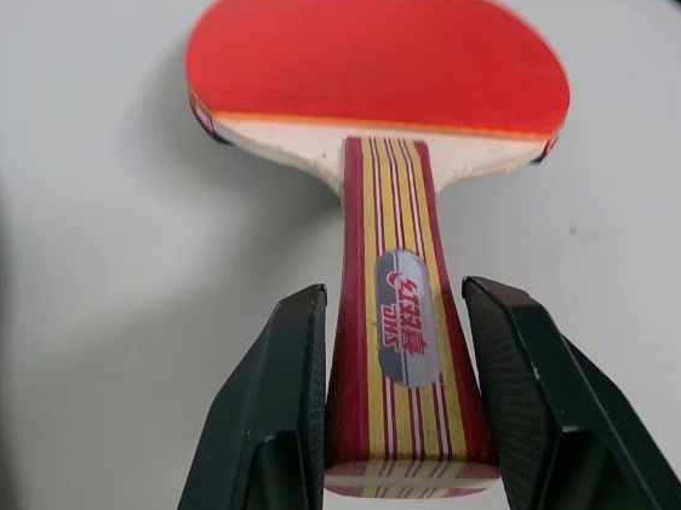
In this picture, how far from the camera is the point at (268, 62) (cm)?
15.2 cm
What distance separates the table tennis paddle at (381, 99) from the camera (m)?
0.148 m
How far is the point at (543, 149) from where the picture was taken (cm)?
15.2 cm
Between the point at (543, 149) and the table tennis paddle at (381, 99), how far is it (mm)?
55 mm
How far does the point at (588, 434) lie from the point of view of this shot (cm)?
5.9 cm
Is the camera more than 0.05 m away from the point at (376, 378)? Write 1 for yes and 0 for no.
1
